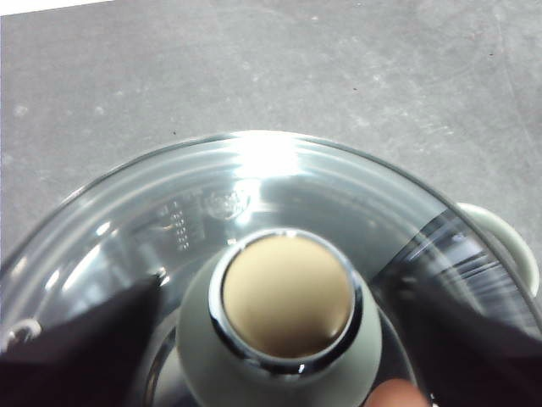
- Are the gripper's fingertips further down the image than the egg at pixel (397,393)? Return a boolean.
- False.
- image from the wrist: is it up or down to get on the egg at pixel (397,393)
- Down.
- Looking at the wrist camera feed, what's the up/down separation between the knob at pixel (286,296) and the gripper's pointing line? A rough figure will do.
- 1 centimeter up.
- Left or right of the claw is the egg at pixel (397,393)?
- Right.
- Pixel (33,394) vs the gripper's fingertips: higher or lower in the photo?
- Pixel (33,394) is lower in the photo.
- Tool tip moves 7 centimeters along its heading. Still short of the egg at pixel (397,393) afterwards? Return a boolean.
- False
